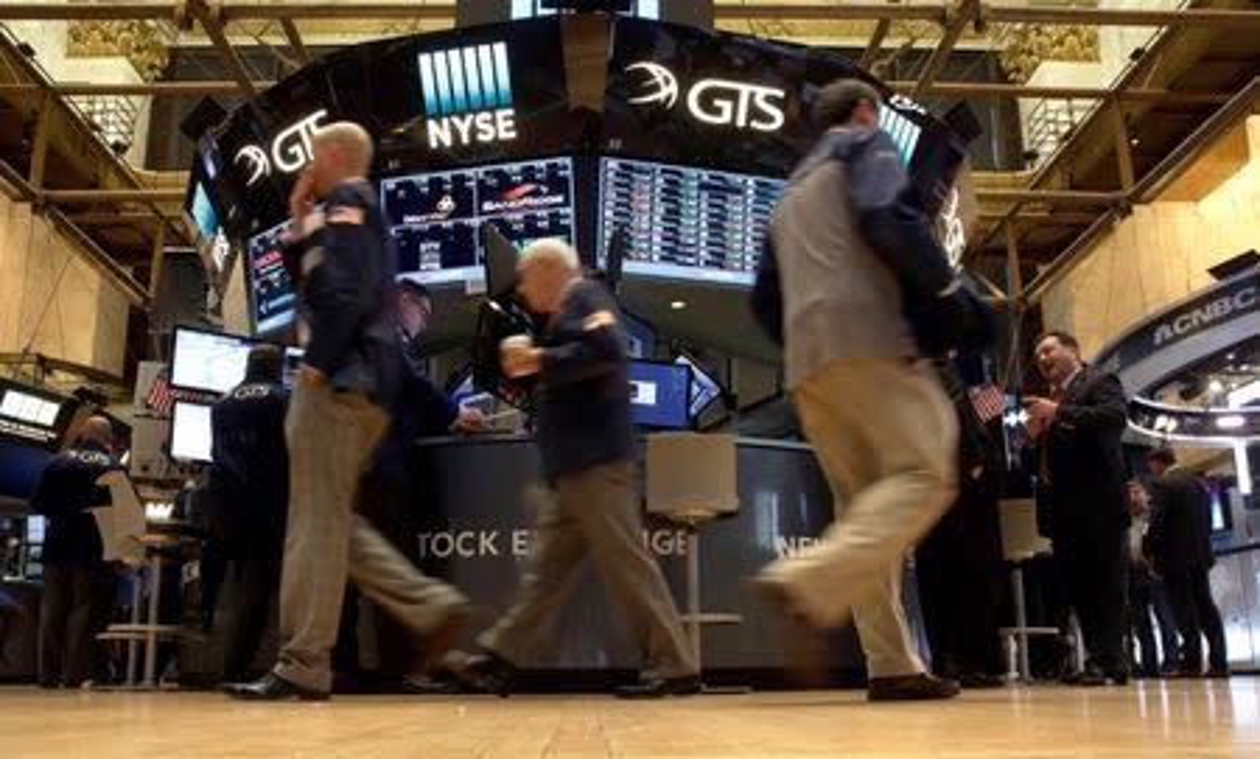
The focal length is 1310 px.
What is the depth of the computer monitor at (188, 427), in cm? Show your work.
Edges: (191, 402), (191, 462)
Actual size ≈ 33.3 cm
Apparent size = 462 - 402 = 60 px
Depth = focal length · actual size / apparent size = 1310 · 33.3 / 60 = 727.0 cm
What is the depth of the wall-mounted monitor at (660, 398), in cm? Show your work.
Edges: (660, 361), (660, 428)
Actual size ≈ 31.9 cm
Apparent size = 428 - 361 = 67 px
Depth = focal length · actual size / apparent size = 1310 · 31.9 / 67 = 623.7 cm
